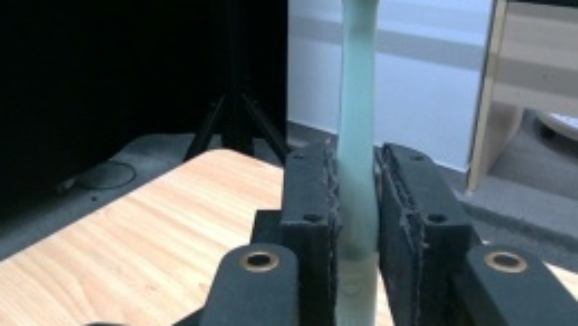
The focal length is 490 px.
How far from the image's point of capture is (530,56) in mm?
1357

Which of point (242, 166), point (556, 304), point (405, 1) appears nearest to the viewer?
point (556, 304)

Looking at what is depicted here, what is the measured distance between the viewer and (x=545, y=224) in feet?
4.822

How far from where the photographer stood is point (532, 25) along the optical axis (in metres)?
1.318

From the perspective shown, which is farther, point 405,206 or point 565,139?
point 565,139

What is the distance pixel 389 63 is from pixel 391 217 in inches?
62.32

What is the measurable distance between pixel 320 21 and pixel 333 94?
0.888ft

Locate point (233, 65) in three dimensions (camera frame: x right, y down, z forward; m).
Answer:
(-0.172, -0.305, 1.526)

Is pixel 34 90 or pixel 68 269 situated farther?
pixel 34 90

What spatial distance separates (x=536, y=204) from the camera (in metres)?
1.566

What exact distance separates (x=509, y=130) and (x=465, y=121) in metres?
0.455

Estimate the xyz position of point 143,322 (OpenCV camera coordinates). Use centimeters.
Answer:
(-10.6, 11.7, 36.3)

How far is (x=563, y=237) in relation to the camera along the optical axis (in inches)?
55.50

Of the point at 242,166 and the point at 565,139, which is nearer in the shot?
the point at 242,166

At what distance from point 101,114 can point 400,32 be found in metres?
0.986

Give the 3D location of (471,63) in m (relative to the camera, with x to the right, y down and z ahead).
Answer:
(0.556, -0.302, 1.438)

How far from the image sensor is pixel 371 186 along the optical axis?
0.100 metres

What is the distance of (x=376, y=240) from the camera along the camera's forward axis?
0.334 feet

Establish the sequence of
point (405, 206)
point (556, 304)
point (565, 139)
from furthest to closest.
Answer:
point (565, 139)
point (405, 206)
point (556, 304)

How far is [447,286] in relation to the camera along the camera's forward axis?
0.249 ft

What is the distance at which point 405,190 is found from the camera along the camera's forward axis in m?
0.088

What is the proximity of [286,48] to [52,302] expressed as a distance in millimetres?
1516

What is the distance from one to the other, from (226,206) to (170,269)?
0.324 ft
